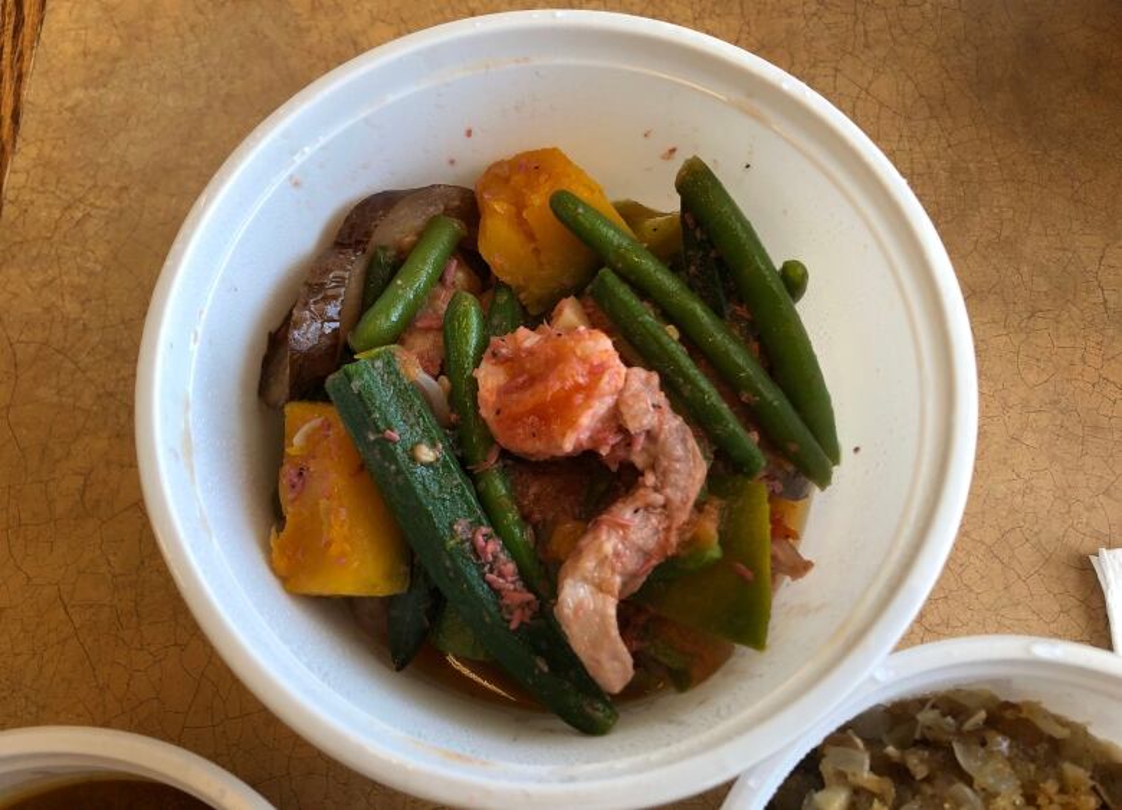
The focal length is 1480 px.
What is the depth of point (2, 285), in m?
0.321
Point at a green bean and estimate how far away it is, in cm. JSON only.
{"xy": [761, 298], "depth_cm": 27.6}
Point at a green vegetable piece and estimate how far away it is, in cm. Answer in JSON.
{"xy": [448, 534], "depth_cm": 25.8}
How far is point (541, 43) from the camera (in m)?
0.279
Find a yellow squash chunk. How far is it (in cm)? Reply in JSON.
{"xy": [333, 514], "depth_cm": 26.0}
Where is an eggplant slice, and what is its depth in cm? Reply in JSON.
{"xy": [344, 284], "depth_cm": 28.2}
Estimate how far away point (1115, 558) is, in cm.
30.7
